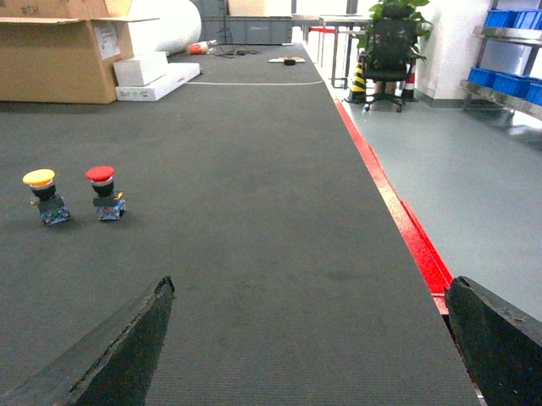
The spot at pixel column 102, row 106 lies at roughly 110.4 cm from the camera.
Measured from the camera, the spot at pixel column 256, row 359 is 31.9 cm away.
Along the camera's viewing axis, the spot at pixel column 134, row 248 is 46.1 cm out.
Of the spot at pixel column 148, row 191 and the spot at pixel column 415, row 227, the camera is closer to the spot at pixel column 415, row 227.
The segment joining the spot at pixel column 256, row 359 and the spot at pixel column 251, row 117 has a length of 80.6 cm.
